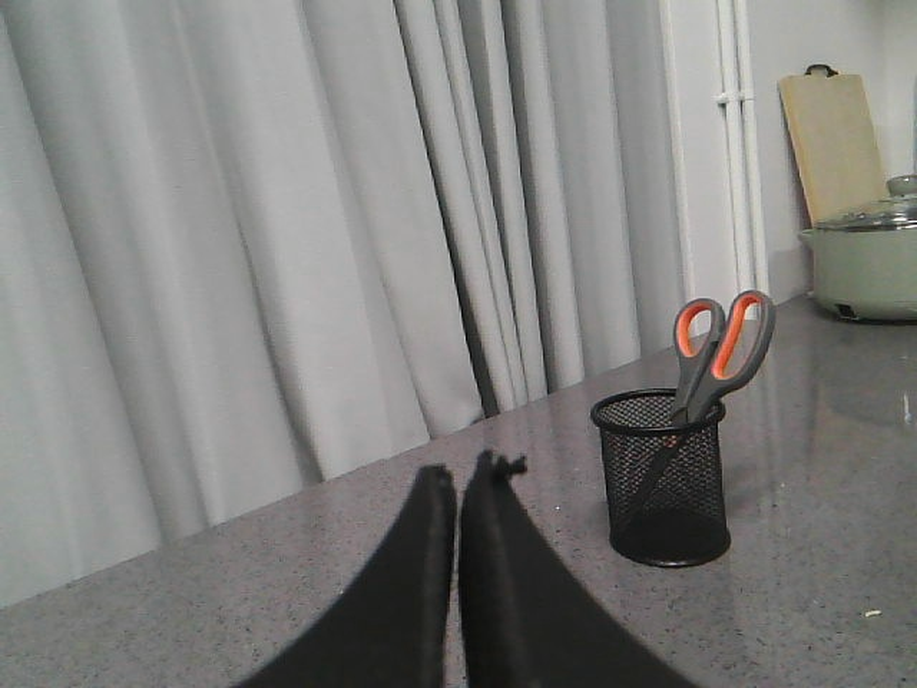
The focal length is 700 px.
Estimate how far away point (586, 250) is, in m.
0.908
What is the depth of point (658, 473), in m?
0.465
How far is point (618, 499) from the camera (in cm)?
49.0
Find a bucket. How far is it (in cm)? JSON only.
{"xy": [662, 480], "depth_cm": 46.7}
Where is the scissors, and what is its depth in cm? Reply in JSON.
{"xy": [719, 351], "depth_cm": 48.6}
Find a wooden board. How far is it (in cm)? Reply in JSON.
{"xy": [831, 136], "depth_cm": 111.6}
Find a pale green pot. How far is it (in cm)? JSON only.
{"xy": [867, 264], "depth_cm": 96.9}
